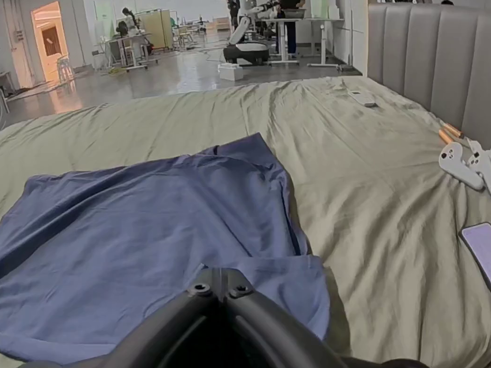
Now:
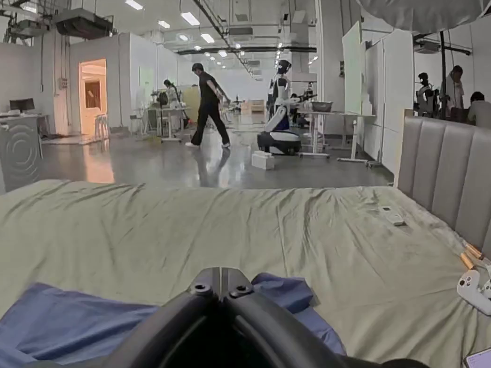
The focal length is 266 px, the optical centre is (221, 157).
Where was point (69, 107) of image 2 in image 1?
[29, 58]
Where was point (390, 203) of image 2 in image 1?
[359, 88]
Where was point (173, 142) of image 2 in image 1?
[139, 69]
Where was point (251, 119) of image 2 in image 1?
[217, 37]
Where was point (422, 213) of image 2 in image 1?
[394, 96]
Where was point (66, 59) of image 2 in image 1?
[17, 11]
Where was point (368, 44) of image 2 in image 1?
out of view
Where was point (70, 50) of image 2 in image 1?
[19, 1]
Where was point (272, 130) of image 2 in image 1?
[237, 42]
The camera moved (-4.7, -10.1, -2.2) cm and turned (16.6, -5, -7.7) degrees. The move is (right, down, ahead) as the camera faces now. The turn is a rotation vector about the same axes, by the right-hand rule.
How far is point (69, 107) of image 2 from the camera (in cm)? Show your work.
Same point in image 1: (29, 58)
Lens distortion: too large to triangulate
Estimated depth ≈ 723.3 cm
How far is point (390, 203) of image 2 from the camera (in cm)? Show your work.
Same point in image 1: (359, 88)
Lens distortion: too large to triangulate
Estimated depth ≈ 92.8 cm
